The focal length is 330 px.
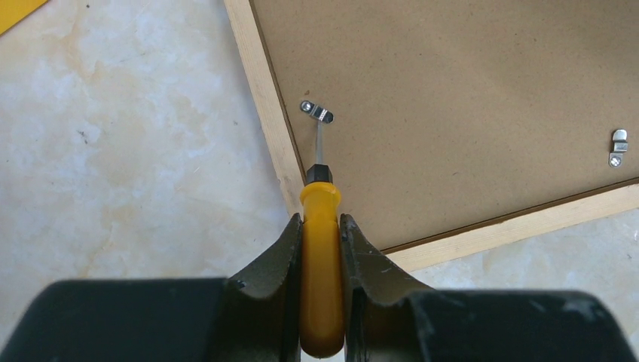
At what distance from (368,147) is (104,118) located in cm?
18.0

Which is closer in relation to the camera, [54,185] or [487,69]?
[487,69]

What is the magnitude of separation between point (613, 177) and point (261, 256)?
22.4cm

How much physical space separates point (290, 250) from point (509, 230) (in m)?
0.15

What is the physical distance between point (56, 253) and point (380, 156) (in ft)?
0.77

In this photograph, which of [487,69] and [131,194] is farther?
[131,194]

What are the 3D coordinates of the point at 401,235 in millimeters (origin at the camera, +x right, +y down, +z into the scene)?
(49, 35, 209)

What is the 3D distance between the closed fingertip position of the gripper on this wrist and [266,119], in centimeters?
8.3

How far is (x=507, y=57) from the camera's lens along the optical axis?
19.8 cm

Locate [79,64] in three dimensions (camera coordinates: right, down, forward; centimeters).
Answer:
(-16.6, -7.9, 21.8)

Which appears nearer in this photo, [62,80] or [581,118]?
[581,118]

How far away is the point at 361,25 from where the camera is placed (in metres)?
0.20

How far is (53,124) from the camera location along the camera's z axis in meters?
0.22

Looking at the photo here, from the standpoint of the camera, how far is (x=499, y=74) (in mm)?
199

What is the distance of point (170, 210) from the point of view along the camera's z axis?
0.22 m

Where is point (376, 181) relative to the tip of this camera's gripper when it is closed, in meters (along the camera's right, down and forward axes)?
(0.033, -0.019, 0.058)

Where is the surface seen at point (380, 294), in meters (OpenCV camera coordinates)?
(0.012, 0.025, 0.072)

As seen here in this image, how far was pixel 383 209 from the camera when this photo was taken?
0.683 feet

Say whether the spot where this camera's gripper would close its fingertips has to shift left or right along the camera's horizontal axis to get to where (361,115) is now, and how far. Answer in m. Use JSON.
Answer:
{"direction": "right", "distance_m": 0.023}

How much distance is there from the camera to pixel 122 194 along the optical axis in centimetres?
22.3

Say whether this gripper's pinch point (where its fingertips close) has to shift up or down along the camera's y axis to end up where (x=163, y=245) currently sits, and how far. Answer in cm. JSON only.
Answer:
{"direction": "down", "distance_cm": 2.5}

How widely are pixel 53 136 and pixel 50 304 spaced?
0.25m

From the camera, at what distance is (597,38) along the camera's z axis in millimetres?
195

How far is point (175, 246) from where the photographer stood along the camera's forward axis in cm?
22.4

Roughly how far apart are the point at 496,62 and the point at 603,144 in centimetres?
8.4
